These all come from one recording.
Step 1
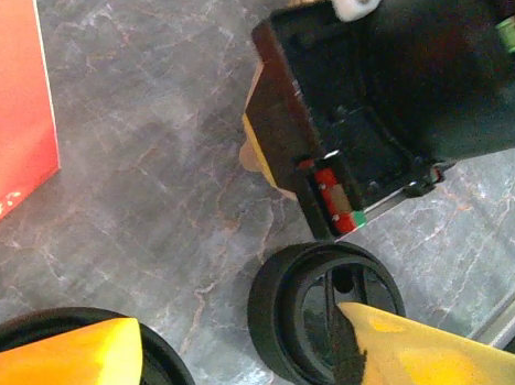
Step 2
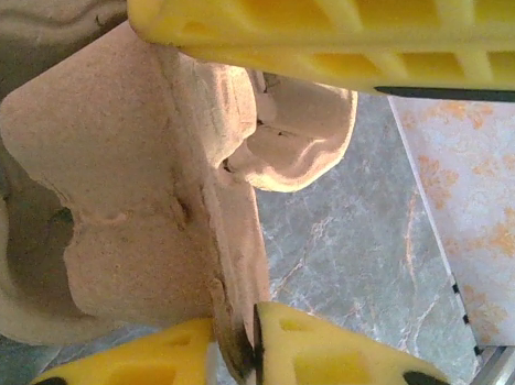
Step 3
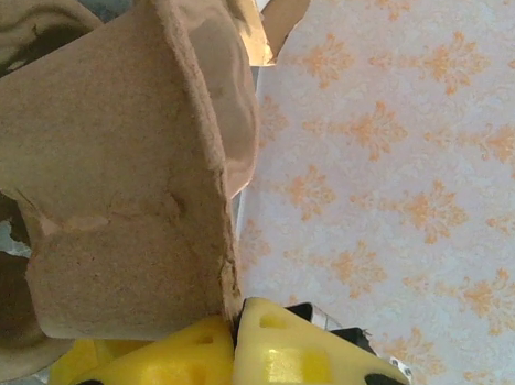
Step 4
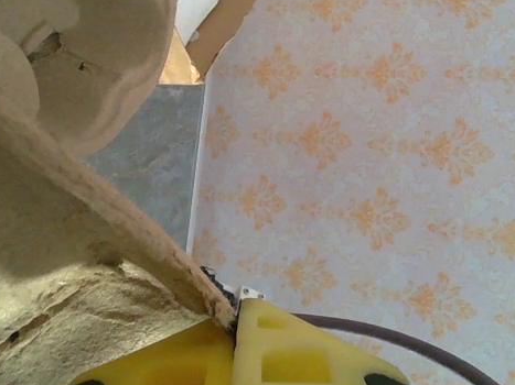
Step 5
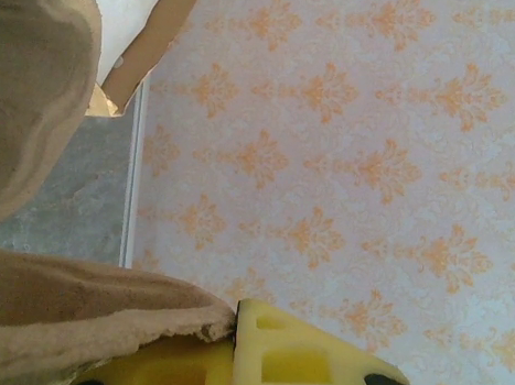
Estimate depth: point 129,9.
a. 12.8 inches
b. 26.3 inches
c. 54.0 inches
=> a.
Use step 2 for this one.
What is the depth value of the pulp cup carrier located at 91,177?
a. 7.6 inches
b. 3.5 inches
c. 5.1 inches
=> b.
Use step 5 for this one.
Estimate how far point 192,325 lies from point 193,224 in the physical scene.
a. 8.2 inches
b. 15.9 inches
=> b.
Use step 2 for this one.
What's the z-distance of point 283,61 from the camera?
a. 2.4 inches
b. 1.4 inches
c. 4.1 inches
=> a.
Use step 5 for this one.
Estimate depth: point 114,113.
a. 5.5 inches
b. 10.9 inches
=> b.
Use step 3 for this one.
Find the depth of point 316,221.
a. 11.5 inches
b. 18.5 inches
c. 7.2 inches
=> b.
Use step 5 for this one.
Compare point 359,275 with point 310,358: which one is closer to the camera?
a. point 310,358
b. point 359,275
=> a.
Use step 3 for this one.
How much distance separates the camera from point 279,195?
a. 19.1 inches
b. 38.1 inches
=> a.
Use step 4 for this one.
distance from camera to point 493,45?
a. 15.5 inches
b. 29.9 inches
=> a.
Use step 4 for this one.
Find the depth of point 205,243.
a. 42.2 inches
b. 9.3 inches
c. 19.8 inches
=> c.
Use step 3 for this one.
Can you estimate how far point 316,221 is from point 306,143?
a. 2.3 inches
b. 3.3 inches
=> b.
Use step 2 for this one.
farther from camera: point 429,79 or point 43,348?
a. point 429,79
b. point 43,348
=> b.
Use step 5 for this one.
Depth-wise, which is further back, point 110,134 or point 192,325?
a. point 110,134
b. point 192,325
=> a.
